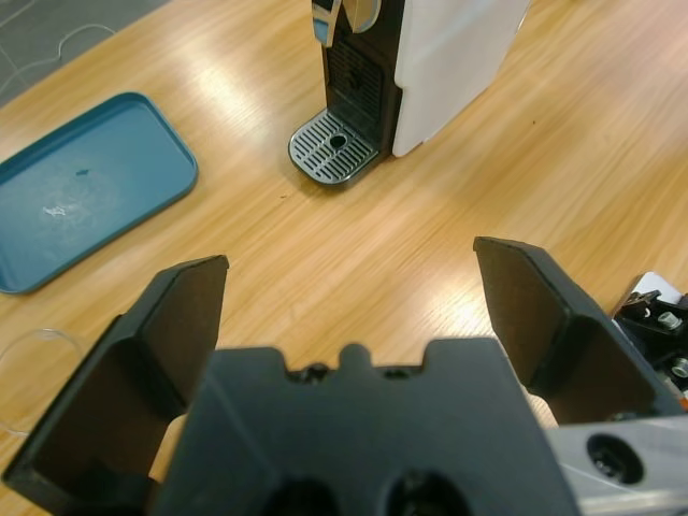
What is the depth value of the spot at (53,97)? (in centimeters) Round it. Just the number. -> 40
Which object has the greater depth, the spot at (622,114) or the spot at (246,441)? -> spot at (622,114)
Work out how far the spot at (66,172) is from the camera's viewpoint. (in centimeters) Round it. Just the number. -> 36
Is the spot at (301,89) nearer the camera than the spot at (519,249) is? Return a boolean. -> False
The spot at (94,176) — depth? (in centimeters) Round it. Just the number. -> 36
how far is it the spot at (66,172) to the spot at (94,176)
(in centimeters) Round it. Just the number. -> 4
